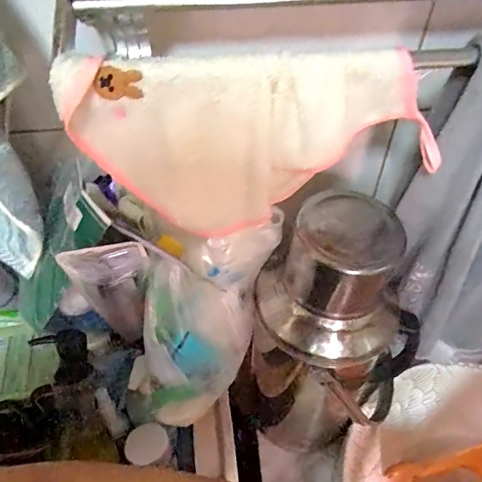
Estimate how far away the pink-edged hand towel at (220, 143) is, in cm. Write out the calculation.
Endpoints: (75, 146), (436, 141)
Real span ~ 25.9 cm
Span in the image = sqrt((436 - 75)**2 + (146 - 141)**2) = 361 px
Focal length ~ 460 px
Distance = focal length * real span / span in the image = 460 * 25.9 / 361 = 33.0 cm
